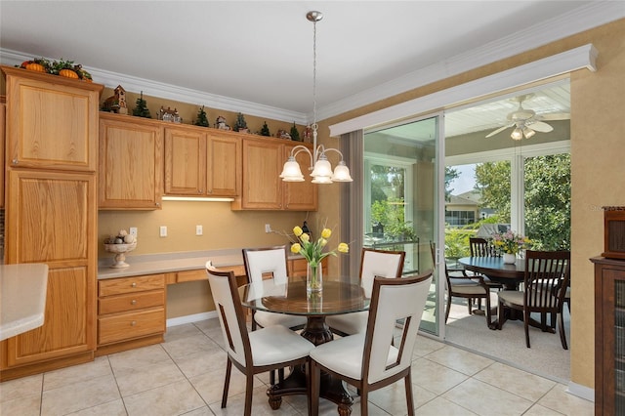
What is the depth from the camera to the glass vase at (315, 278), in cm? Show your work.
Edges: (311, 262), (311, 292)
Real span across the view ≈ 21.9 cm
Span in the image = 292 − 262 = 30 px
Focal length ≈ 340 px
Distance from the camera = focal length × real span / span in the image = 340 × 21.9 / 30 = 248.2 cm
